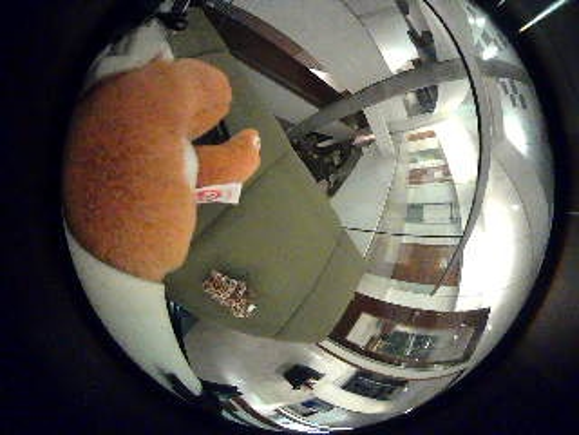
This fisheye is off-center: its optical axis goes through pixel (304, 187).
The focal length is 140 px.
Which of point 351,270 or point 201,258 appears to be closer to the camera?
point 201,258

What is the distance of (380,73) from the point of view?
2.822 metres

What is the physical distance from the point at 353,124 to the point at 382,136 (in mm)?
2520

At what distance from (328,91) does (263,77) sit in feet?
8.855

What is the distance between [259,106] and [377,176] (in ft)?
13.004

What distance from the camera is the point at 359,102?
371.8 centimetres

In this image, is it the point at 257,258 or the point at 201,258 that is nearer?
the point at 201,258

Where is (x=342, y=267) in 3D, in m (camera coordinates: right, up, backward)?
(0.226, -0.520, -0.767)

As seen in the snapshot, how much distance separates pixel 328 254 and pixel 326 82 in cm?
553.5

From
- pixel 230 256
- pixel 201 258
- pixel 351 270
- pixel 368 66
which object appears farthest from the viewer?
pixel 368 66

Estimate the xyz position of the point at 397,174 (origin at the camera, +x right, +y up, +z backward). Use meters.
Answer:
(2.462, 0.279, -3.304)

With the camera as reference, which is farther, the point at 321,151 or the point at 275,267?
the point at 321,151

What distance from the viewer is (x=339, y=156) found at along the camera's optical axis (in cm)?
644.2

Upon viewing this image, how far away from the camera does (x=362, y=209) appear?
119.53 inches

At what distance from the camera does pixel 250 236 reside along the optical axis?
42.1 cm

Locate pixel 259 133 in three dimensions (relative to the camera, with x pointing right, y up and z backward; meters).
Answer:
(-0.177, 0.193, -0.474)

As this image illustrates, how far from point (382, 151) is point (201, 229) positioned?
5.392 m

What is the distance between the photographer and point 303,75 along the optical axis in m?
3.929

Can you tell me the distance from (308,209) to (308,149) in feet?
18.759

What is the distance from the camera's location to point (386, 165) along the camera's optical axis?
391.9 cm

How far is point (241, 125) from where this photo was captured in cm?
42.7

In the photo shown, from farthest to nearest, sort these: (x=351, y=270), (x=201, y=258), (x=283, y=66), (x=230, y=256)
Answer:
(x=283, y=66) > (x=351, y=270) > (x=230, y=256) > (x=201, y=258)

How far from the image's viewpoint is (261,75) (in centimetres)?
296.0
